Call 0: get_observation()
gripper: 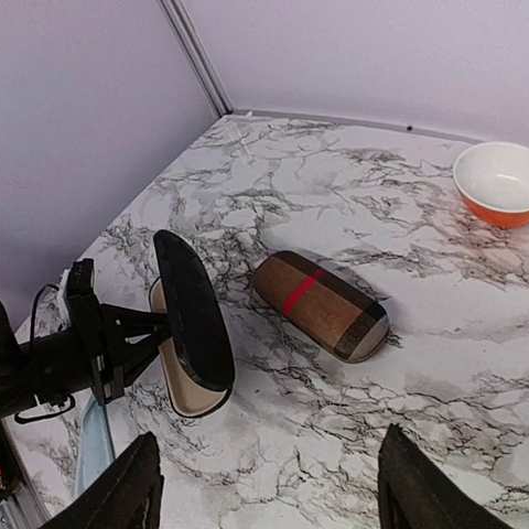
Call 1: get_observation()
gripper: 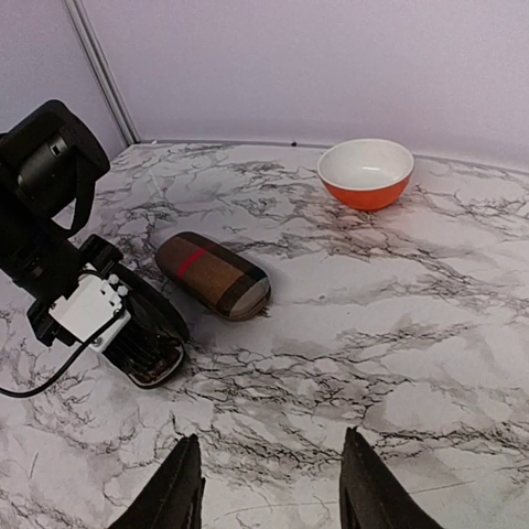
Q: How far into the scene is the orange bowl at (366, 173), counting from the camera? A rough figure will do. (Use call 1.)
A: around 47 cm
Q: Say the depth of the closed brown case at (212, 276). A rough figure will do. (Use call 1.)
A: around 38 cm
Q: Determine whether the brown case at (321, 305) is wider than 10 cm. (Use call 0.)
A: no
